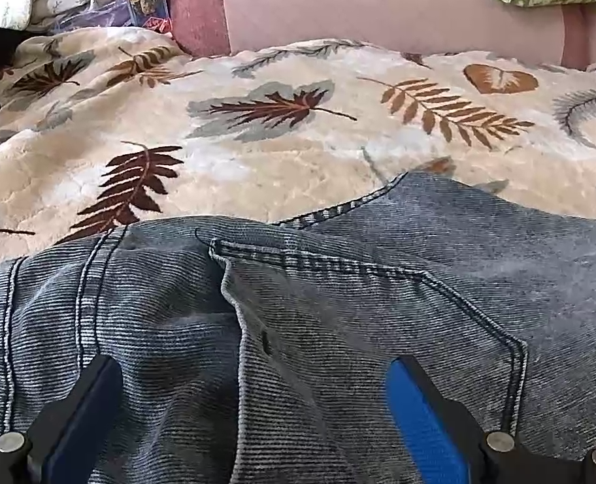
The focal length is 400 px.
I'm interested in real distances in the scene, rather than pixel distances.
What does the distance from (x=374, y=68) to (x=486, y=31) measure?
29.6 centimetres

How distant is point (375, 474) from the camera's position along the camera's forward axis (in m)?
0.106

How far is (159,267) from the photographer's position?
142 mm

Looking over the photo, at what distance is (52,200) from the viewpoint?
0.243 m

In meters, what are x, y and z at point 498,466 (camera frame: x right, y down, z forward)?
(0.043, 0.045, 0.066)

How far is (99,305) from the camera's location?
0.126 meters

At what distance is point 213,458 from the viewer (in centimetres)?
9.3

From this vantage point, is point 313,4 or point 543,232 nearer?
point 543,232

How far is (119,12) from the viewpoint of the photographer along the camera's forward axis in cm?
51.8

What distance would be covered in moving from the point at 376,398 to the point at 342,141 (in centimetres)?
22.1

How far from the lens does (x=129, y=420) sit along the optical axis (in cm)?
10.2

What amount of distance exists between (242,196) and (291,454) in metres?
0.180

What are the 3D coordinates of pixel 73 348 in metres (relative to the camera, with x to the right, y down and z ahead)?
(-0.076, 0.036, 0.117)

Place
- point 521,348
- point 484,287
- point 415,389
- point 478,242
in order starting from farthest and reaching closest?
point 478,242 → point 484,287 → point 521,348 → point 415,389

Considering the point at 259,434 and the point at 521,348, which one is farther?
the point at 521,348

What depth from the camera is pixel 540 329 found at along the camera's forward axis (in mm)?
153

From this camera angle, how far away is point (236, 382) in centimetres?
10.9

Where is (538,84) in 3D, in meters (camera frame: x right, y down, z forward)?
(0.340, -0.218, 0.455)

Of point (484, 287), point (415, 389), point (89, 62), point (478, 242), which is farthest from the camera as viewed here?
point (89, 62)

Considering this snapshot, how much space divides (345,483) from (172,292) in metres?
0.085

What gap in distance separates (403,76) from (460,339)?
361 millimetres

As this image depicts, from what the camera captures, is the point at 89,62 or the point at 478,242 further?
the point at 89,62

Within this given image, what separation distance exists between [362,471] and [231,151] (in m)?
0.241
